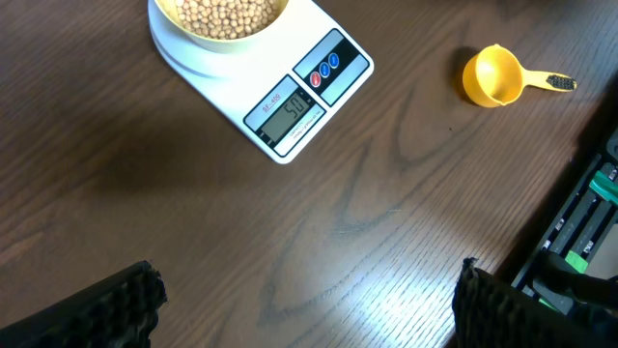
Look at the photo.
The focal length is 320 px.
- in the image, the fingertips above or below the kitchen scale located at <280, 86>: below
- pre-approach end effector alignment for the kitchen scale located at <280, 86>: 0.031 m left and 0.012 m up
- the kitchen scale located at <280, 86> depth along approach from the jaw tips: 0.251 m
